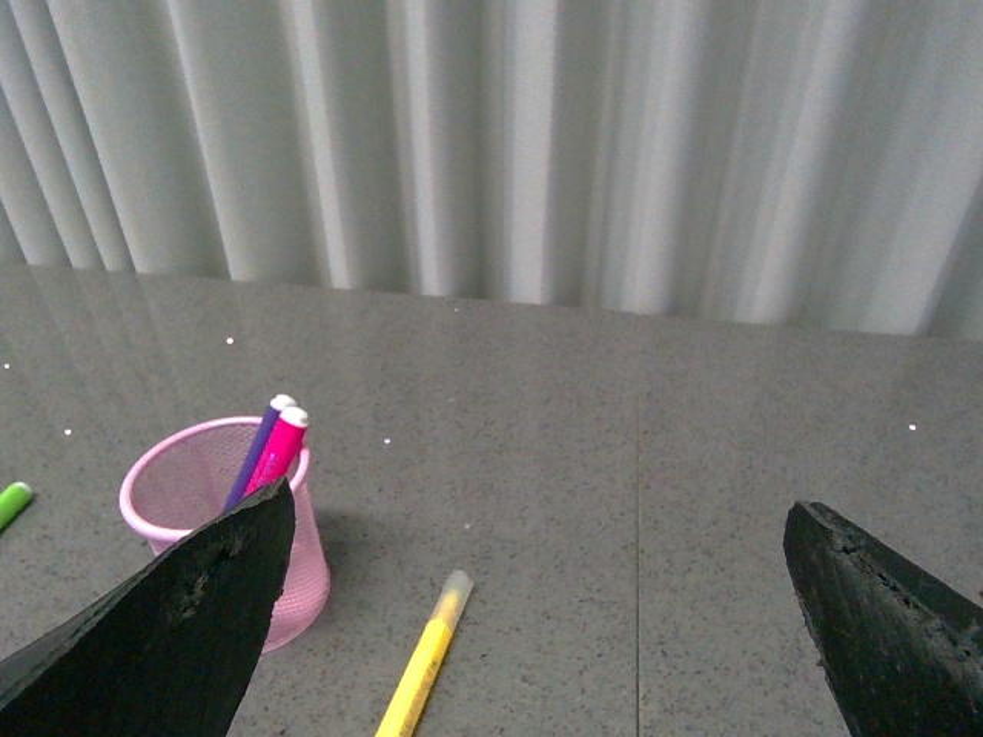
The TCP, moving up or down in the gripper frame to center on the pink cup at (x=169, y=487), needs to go 5.7 inches down.
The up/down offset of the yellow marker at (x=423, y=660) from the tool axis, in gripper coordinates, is 8.2 inches down.
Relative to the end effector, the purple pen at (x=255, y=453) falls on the left.
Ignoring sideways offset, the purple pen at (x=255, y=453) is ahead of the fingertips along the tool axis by 7.1 inches.
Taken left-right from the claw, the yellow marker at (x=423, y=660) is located 1.7 inches to the left.
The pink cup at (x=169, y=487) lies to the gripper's left.
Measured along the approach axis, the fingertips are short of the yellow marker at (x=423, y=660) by 4.6 inches.
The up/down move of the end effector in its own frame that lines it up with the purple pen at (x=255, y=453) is 4.9 inches down.
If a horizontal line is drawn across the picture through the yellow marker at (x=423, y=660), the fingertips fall above it.
